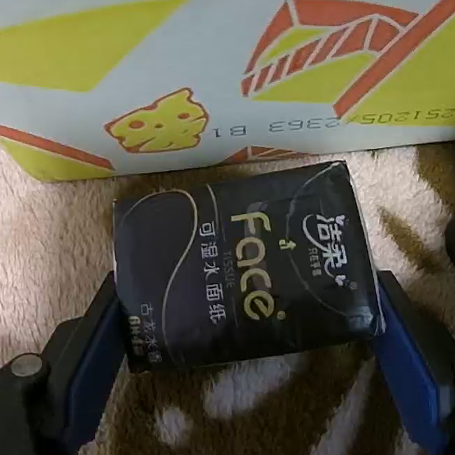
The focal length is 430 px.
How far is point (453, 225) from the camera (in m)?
0.10
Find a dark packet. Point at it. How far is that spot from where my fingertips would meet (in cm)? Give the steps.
Where the fingertips would meet: at (250, 280), depth ~ 13.1 cm
Dark packet: at (258, 266), depth ~ 9.7 cm
Forward = object depth - fingertip depth = 9.7 - 13.1 = -3.4 cm
Right of the fingertips ~ 0.2 cm
Down from the fingertips ~ -1.2 cm
Distance = sqrt(forward**2 + right**2 + down**2) = sqrt((-3.4)**2 + 0.2**2 + (-1.2)**2) = 3.6 cm
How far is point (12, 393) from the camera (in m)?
0.06
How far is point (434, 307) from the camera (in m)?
0.12
